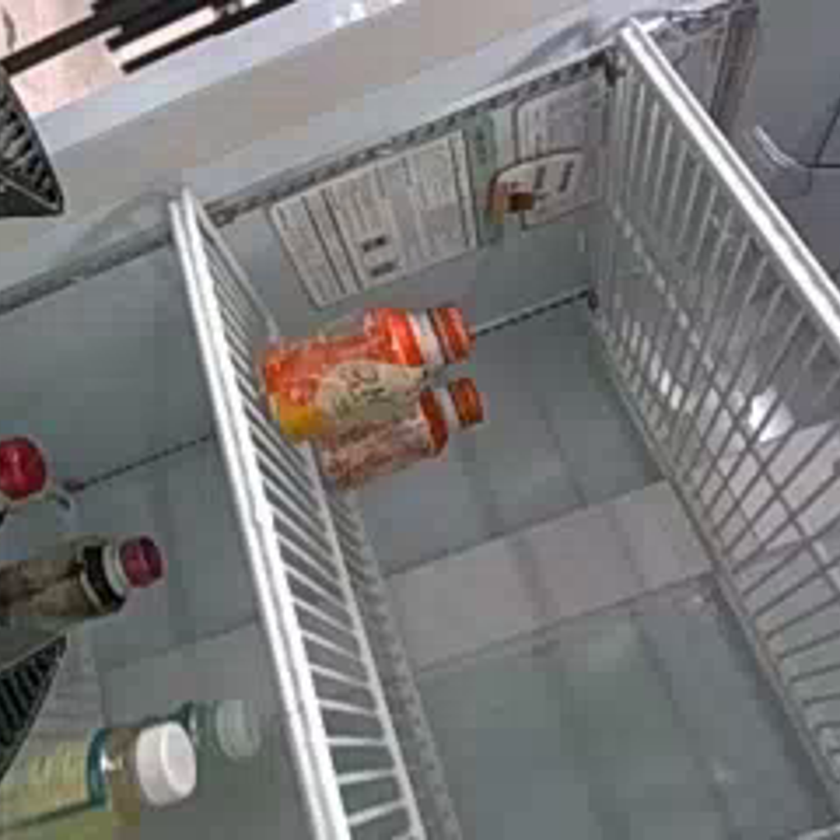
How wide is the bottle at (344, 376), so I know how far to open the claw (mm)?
64
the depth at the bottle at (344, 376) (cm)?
45.4
